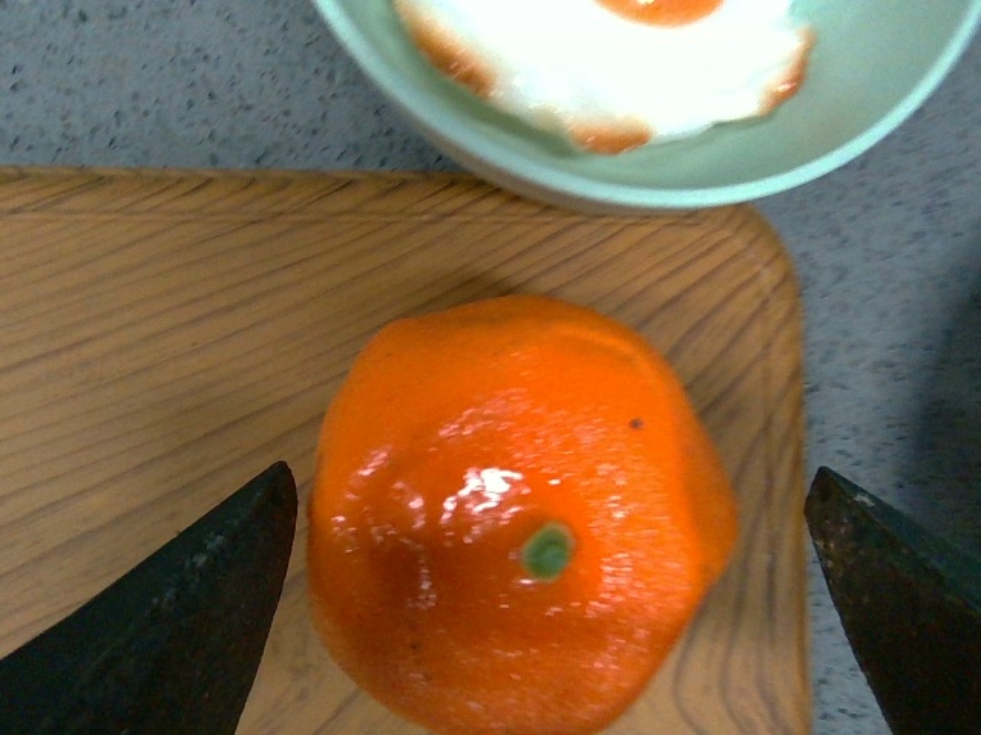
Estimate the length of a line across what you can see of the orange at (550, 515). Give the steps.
Physical size ≈ 6.5 cm
Opposite edges: (310, 515), (736, 515)
Size in pixels = 736 − 310 = 426 px
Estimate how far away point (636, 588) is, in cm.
8.3
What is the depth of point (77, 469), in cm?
13.0
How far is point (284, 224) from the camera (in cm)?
13.8
